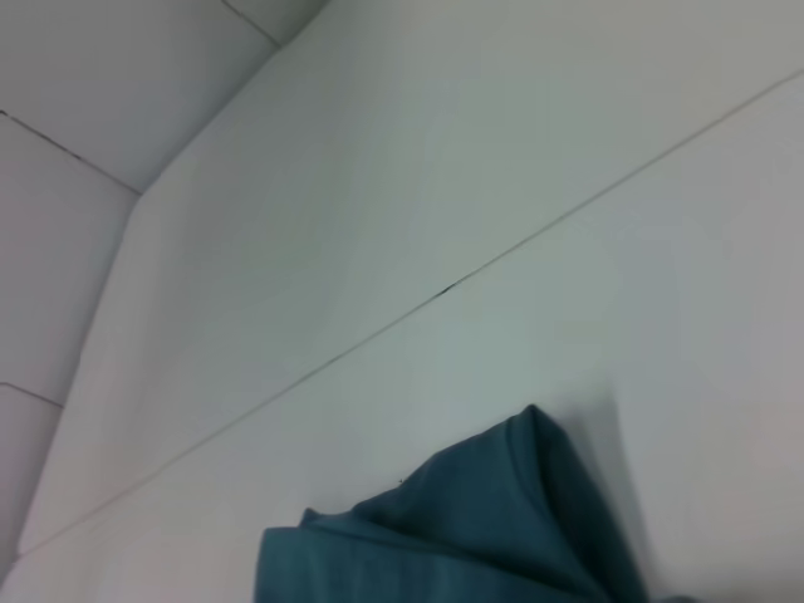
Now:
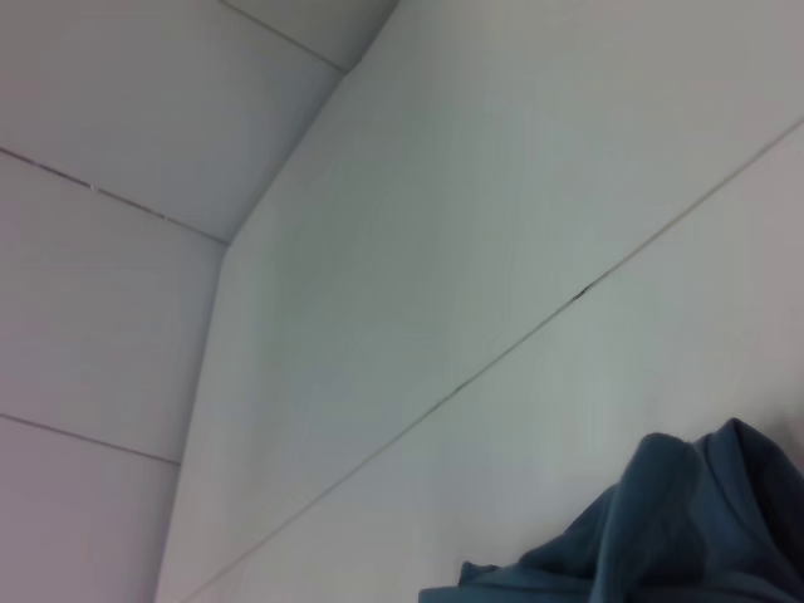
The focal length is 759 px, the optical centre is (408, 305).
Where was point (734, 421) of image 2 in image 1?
[531, 407]
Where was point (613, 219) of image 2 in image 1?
[485, 227]
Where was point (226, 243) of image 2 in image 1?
[138, 192]
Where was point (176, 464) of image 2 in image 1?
[59, 406]
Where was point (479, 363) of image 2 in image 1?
[354, 340]
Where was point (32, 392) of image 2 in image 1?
out of view
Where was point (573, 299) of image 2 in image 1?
[441, 293]
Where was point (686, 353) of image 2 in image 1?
[519, 350]
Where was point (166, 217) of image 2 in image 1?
[80, 159]
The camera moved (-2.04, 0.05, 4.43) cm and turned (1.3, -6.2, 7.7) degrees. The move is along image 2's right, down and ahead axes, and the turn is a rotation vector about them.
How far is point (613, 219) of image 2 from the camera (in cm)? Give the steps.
In image 1: (485, 227)
Lens distortion: small
With the camera's turn undone = (485, 227) rotated by (-1.3, 6.2, -7.7) degrees = (558, 228)
Parallax in x = 558 - 613 = -55 px
Pixels from centre = 558 - 408 = 150 px
Depth = (focal length × move right - pixels from centre × move ahead) / parallax = (759 × (-2.04) - 150 × 4.43) / (-55) = (-1548.36 - 664.5) / (-55) = -2212.86 / (-55) = 40.2 cm
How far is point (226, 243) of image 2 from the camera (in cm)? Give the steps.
In image 1: (138, 192)
Lens distortion: small
With the camera's turn undone = (138, 192) rotated by (-1.3, 6.2, -7.7) degrees = (217, 243)
Parallax in x = 217 - 226 = -9 px, too small to triangulate
Depth ≈ 121.6 cm
